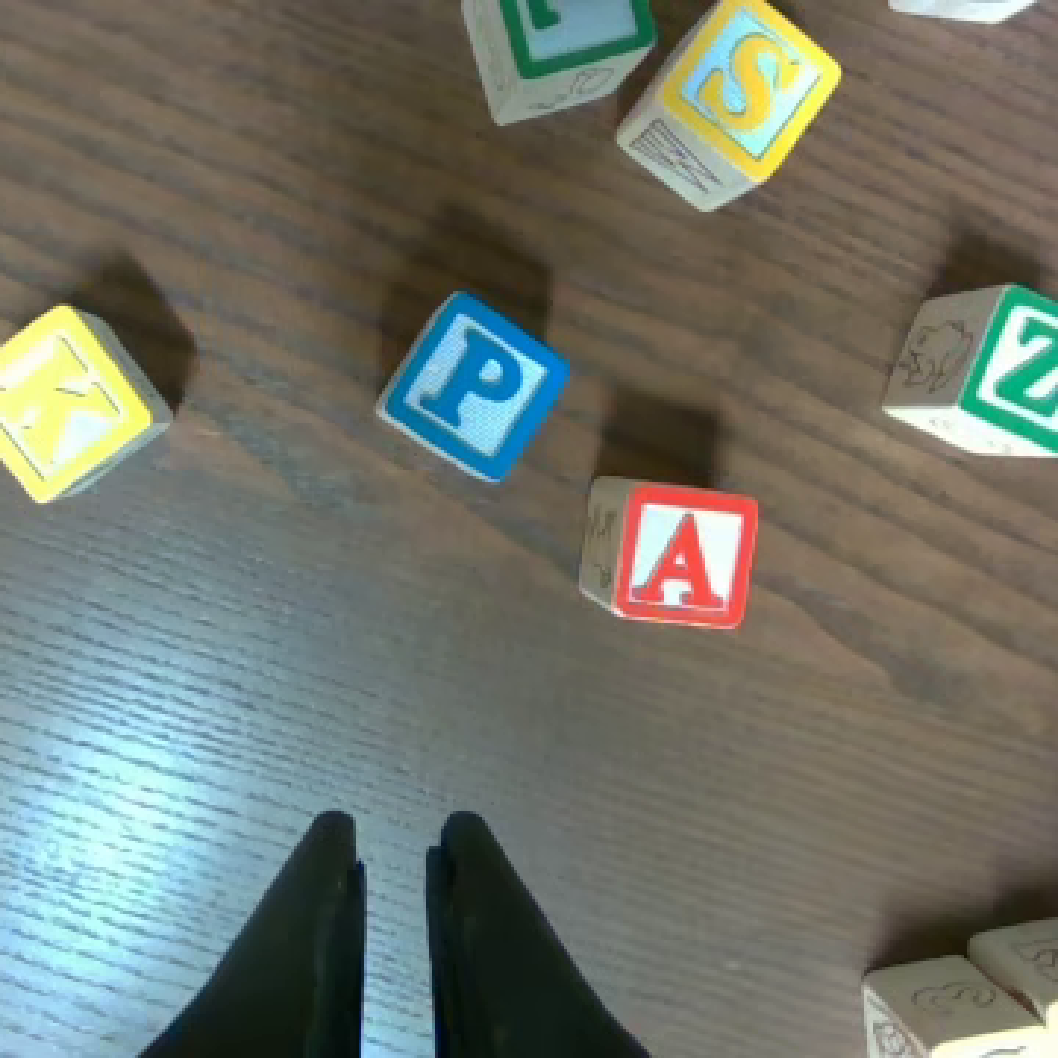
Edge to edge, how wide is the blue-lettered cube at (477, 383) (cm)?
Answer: approx. 3.1 centimeters
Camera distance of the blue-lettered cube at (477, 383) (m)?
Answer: approx. 0.199 meters
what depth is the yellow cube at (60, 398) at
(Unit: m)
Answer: approx. 0.193 meters
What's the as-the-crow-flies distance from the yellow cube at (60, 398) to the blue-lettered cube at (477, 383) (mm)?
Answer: approx. 85 millimeters
